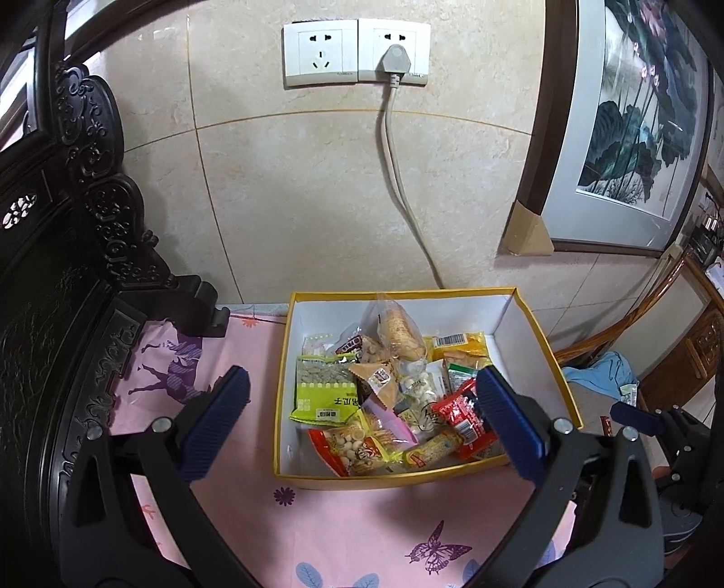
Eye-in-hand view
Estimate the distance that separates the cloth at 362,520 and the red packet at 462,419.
My estimate is 0.175 m.
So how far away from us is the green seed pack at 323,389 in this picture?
It's about 0.314 m away.
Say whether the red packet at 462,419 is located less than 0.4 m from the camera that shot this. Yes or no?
yes
